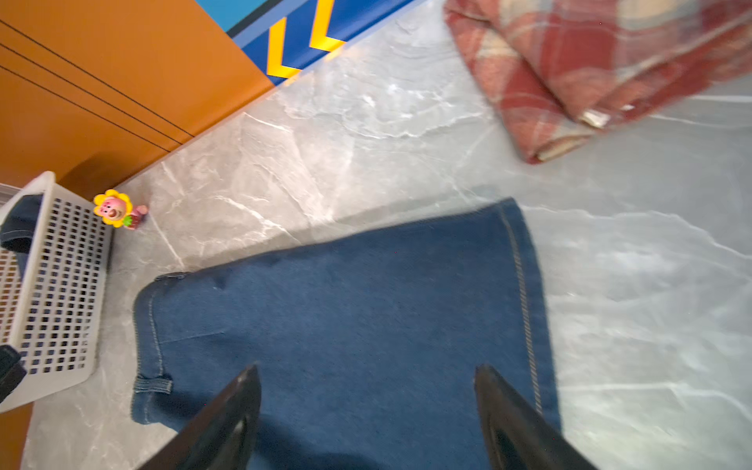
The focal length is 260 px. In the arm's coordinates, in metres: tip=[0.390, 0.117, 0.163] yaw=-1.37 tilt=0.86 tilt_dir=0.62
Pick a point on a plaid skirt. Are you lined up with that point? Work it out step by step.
Plaid skirt: at (590, 61)
Going straight down, the gripper lands at: (437, 342)
Gap right in the image ≈ 0.126 m
Gap up in the image ≈ 0.176 m
Image right, in the arm's axes = (cos(yaw), sin(yaw)) = (cos(-1.37), sin(-1.37)) = (0.199, -0.980)
Image up, in the arm's axes = (-sin(yaw), cos(yaw)) = (0.980, 0.199)
Move = gap right · image right + gap up · image up = 0.126 · (0.199, -0.980) + 0.176 · (0.980, 0.199) = (0.198, -0.088) m
Goal = tip + move = (0.390, 0.117) + (0.198, -0.088) = (0.588, 0.029) m
Distance to move = √(0.198² + (-0.088)²) = 0.217 m
Lined up (within 0.02 m)? 0.217 ≥ 0.02, so no
